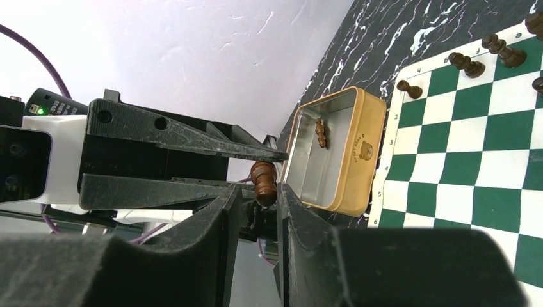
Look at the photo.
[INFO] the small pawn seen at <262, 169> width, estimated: 12 mm.
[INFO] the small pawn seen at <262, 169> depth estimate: 157 mm.
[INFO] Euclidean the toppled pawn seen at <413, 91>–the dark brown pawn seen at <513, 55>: 108 mm.
